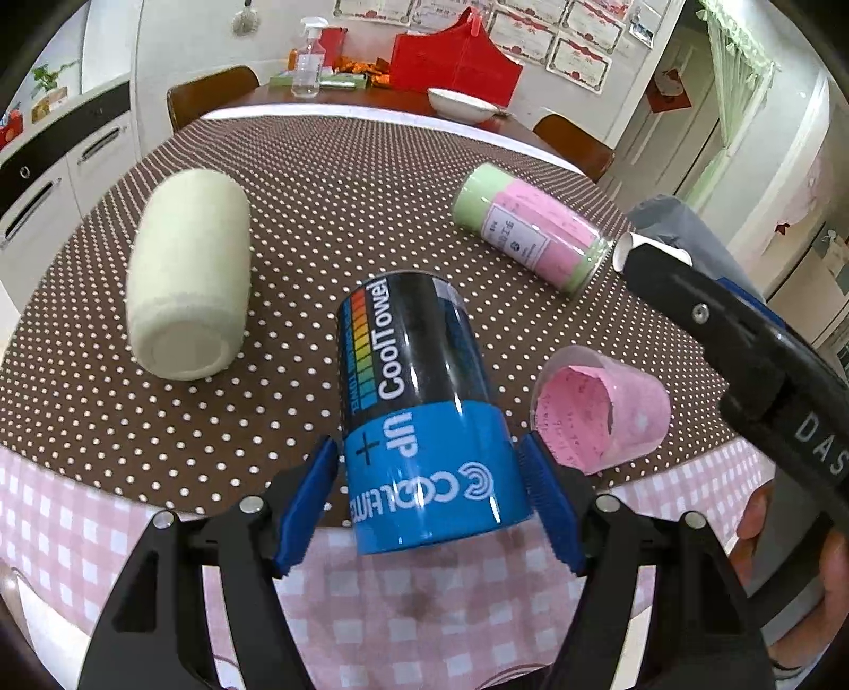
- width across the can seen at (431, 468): 5.6 cm
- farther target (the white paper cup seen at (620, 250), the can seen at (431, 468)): The white paper cup
